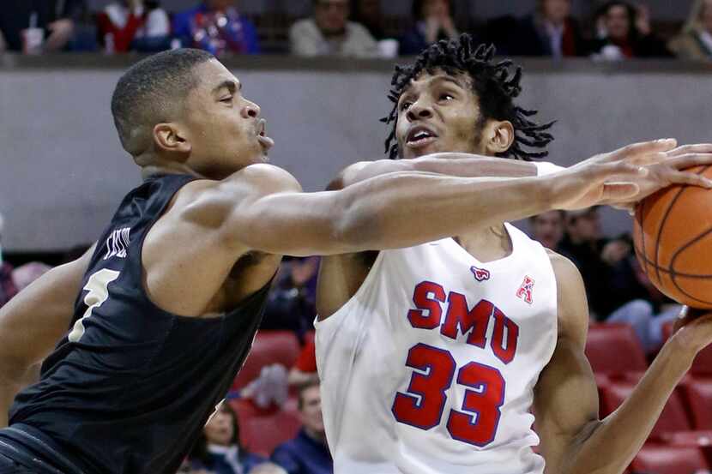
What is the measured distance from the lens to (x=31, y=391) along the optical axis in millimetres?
6355

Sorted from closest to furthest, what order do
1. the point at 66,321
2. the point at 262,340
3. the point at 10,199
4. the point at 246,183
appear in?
the point at 246,183 → the point at 66,321 → the point at 262,340 → the point at 10,199

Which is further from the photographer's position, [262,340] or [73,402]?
[262,340]

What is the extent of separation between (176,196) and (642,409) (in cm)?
158

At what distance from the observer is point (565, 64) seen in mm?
19281

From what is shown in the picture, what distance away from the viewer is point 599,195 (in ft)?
18.6

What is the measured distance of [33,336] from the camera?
722 centimetres

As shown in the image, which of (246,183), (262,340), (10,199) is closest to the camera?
(246,183)

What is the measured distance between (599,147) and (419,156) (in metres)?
12.5

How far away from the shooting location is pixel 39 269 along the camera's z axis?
15.0 metres

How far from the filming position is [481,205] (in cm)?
551

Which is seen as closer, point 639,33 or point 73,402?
point 73,402

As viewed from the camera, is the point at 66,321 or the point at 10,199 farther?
the point at 10,199

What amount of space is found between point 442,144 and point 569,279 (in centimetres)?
57

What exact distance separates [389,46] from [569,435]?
11.8 meters

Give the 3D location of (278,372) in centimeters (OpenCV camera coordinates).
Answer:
(-44, 77, 1391)

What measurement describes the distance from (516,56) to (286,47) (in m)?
2.15

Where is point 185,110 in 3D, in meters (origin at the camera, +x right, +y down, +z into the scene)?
(-0.46, -0.34, 6.56)

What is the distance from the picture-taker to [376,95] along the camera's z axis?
61.1 ft

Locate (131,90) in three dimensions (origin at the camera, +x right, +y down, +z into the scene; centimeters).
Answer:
(-62, -40, 667)

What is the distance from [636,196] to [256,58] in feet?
40.7

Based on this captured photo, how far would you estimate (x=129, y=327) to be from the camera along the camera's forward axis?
20.0ft

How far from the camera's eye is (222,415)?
12.7 meters
